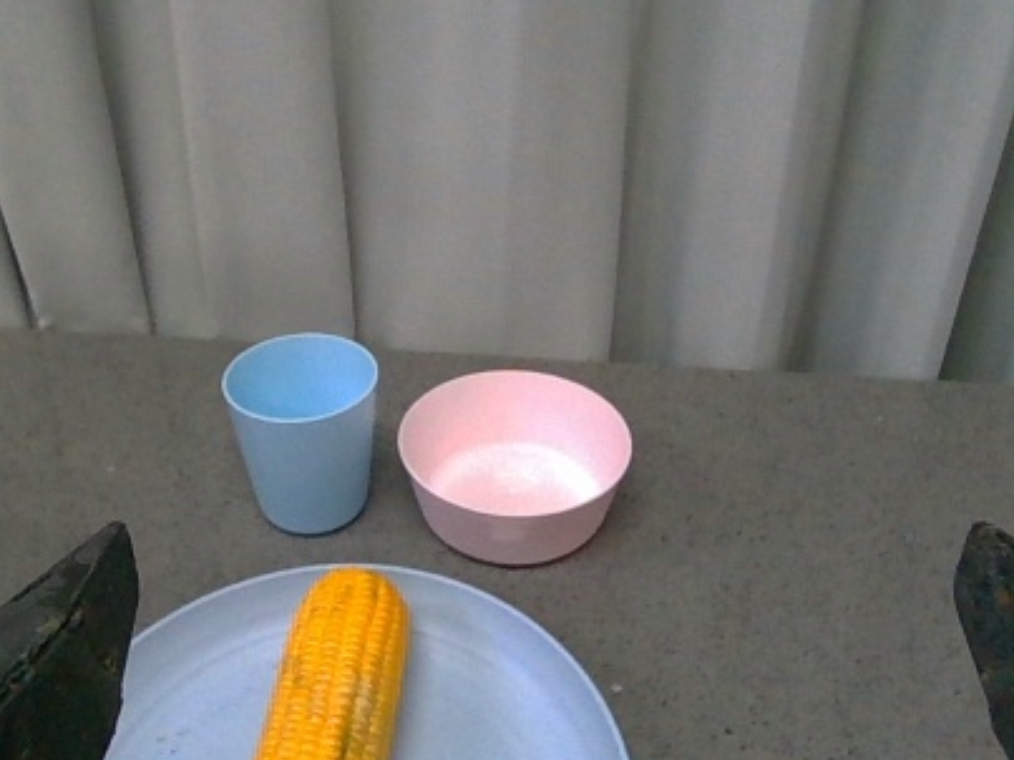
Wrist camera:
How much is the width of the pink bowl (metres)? about 0.113 m
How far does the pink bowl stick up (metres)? about 0.043 m
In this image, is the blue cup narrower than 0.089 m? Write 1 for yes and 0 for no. 1
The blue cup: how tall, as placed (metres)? about 0.082 m
